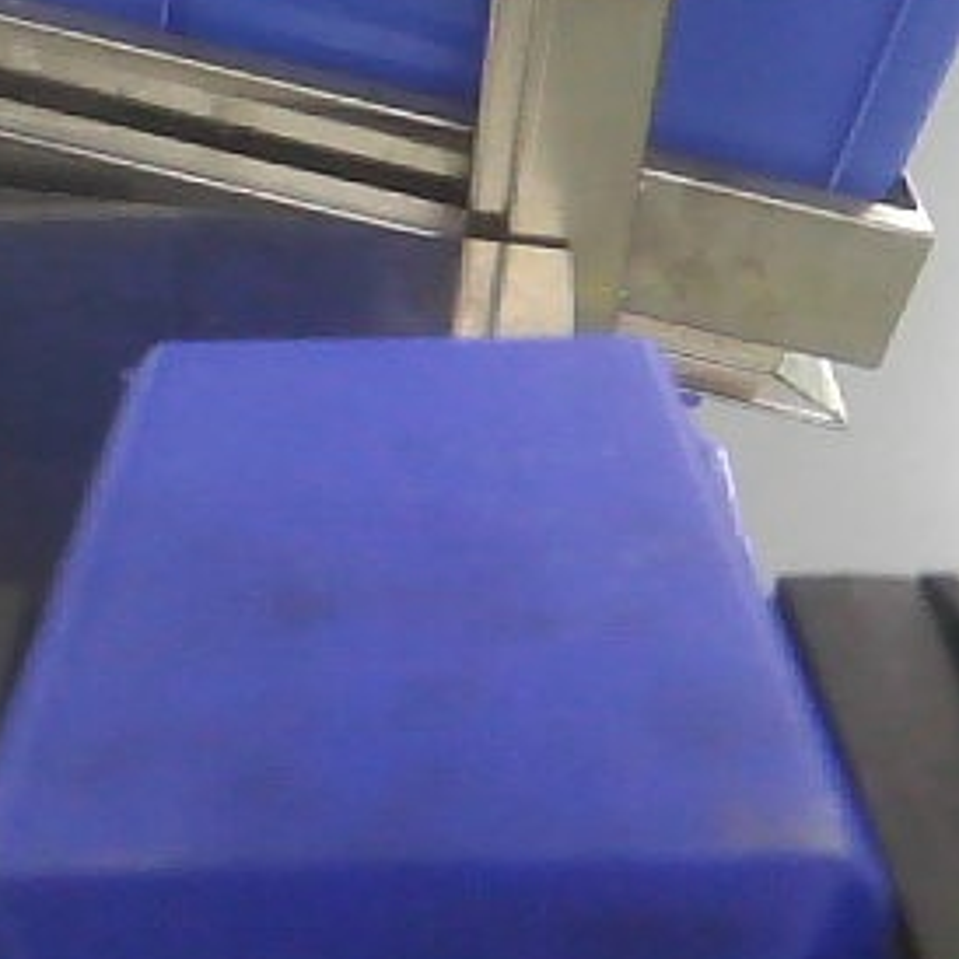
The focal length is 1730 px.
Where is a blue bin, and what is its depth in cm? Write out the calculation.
Position in the image: (418, 792)
Opposite edges: (1, 731), (827, 731)
Size in pixels = 827 - 1 = 826 px
Physical size ≈ 4.1 cm
Distance from the camera = focal length * physical size / size in pixels = 1730 * 4.1 / 826 = 8.6 cm
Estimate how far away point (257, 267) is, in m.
0.636
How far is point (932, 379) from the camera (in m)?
2.026
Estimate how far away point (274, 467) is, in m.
0.109
